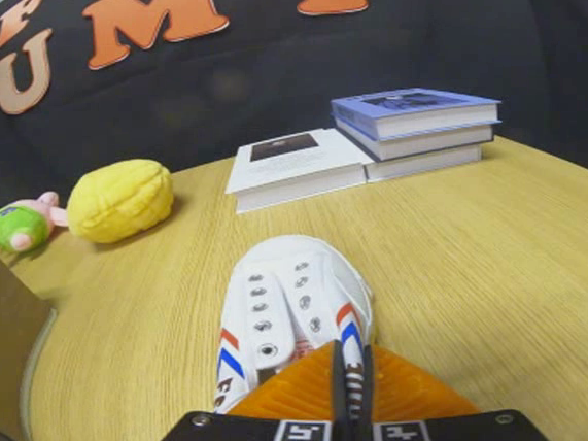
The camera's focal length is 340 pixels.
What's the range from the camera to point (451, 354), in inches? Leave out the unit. 6.1
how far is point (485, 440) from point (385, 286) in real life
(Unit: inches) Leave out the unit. 6.4
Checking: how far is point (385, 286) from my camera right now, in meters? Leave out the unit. 0.216
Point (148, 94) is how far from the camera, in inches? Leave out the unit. 27.7
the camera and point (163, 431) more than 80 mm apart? Yes.
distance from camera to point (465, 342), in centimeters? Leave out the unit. 15.9
